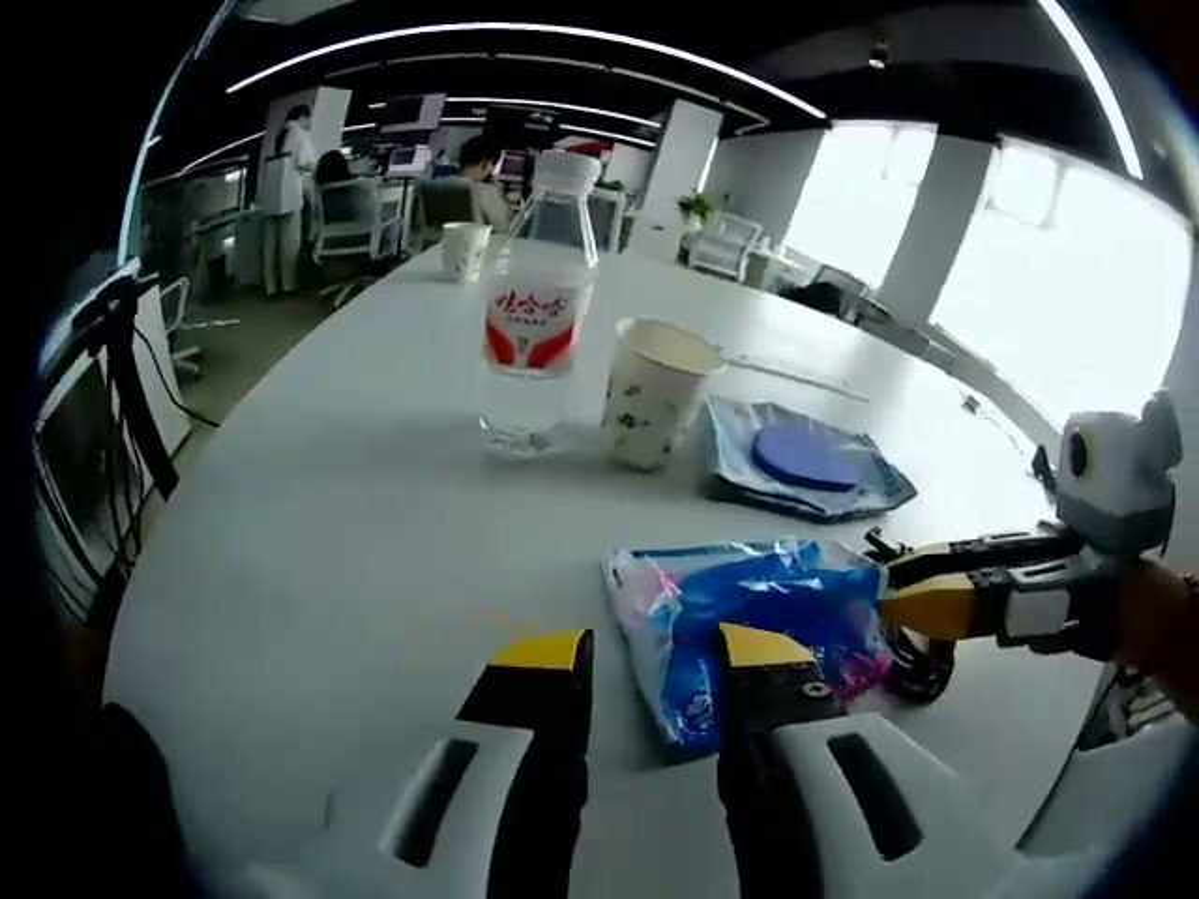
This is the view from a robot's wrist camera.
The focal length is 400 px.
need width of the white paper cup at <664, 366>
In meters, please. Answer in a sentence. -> From the image, the width of the white paper cup at <664, 366> is estimated at 0.055 meters.
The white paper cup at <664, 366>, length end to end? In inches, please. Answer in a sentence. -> The true length of the white paper cup at <664, 366>, not its pixel size, is 3.8 inches.
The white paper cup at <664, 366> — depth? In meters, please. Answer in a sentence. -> From the viewpoint of this photo, the white paper cup at <664, 366> is 0.202 meters away.
